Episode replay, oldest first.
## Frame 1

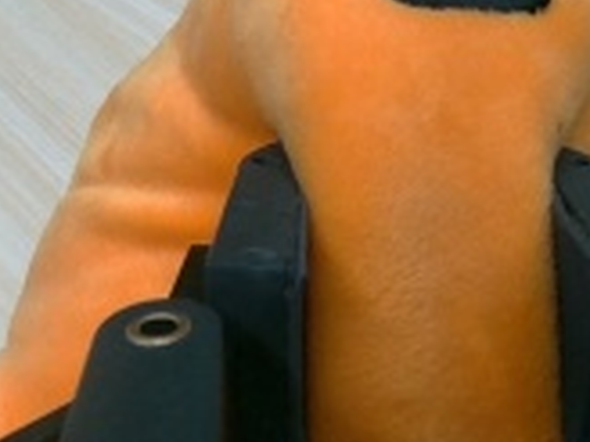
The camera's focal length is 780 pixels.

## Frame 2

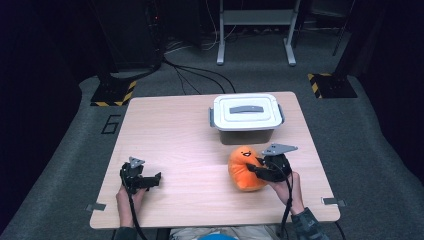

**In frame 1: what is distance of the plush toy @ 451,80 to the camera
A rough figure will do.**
8 cm

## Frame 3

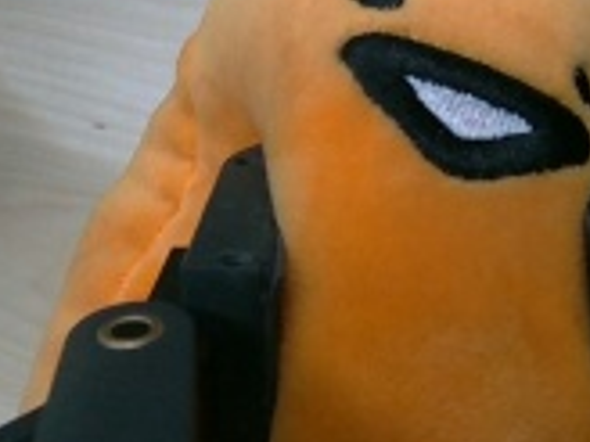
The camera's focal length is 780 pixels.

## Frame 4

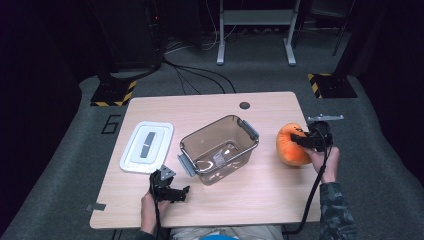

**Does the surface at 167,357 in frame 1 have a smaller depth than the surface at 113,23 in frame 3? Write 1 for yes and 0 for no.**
1

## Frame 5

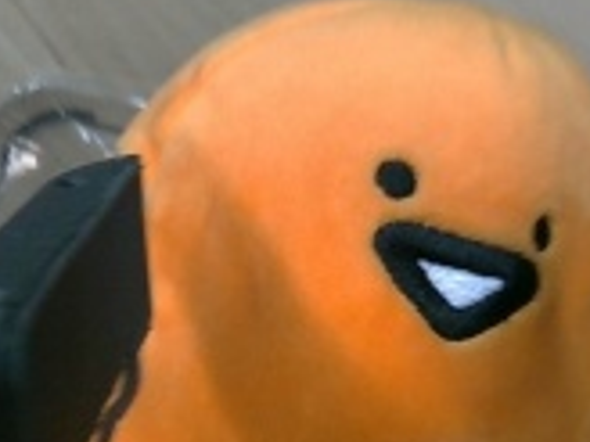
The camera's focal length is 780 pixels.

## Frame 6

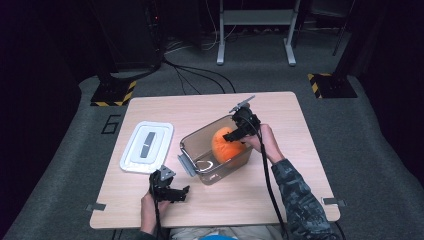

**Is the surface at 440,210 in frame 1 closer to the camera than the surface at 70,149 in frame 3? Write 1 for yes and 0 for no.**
1

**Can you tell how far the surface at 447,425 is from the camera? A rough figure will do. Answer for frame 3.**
8 cm

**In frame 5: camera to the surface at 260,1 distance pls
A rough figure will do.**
27 cm

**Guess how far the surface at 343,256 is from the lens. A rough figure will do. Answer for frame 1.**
8 cm

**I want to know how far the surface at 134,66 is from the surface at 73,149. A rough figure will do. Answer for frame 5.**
3 cm

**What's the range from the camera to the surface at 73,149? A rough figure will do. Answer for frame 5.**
26 cm

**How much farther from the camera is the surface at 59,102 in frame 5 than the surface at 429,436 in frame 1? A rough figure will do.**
19 cm

